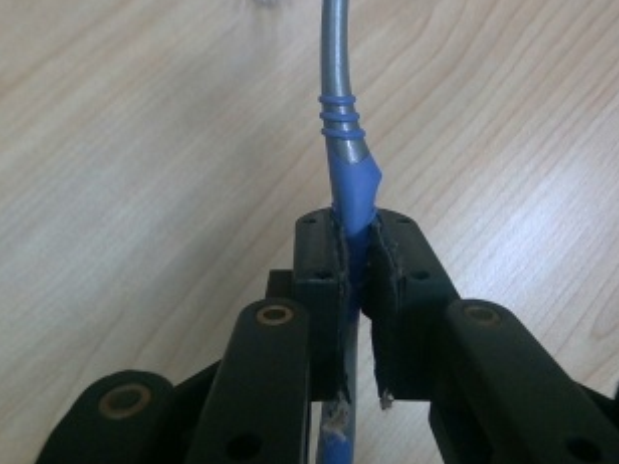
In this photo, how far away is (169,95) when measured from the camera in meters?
0.165

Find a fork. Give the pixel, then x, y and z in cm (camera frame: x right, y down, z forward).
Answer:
[350,183], at (0.9, -1.1, 9.7)

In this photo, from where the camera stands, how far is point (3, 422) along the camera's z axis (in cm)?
15.1

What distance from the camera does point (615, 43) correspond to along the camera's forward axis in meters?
0.175

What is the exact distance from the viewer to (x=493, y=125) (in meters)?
0.169

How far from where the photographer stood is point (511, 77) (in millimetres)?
171

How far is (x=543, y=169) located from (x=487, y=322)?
0.400 feet

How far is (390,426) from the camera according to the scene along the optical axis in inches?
6.14

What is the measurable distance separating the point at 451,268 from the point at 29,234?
155 millimetres

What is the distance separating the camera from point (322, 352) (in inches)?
3.23

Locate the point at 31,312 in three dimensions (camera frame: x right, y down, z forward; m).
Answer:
(-0.099, 0.029, 0.155)

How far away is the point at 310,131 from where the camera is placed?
166 mm

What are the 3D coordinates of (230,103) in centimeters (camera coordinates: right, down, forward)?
(-3.0, -4.9, 16.5)

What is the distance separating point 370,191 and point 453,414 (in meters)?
0.049

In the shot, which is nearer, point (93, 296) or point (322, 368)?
point (322, 368)

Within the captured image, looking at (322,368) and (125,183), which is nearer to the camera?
(322,368)

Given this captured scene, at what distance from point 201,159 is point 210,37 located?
48 millimetres
